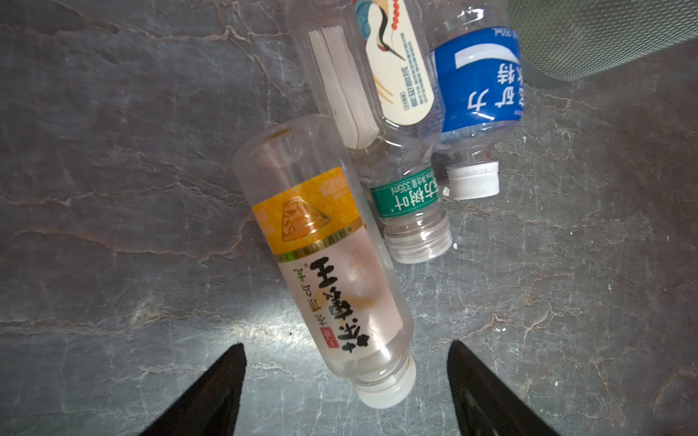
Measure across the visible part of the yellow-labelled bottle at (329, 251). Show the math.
True size ≈ 14.8 cm
Opposite edges: (275, 126), (395, 404)
Size in the image = √((395 − 275)² + (404 − 126)²) = 303 px
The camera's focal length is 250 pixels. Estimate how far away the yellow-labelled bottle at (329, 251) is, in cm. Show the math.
Depth = focal length × true size / size in the image = 250 × 14.8 / 303 = 12.2 cm
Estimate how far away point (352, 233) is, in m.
0.12
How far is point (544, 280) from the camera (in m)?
0.25
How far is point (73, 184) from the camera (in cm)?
12.5
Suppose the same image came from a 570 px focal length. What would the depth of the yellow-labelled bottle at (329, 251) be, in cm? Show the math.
Depth = focal length × true size / size in the image = 570 × 14.8 / 303 = 27.8 cm
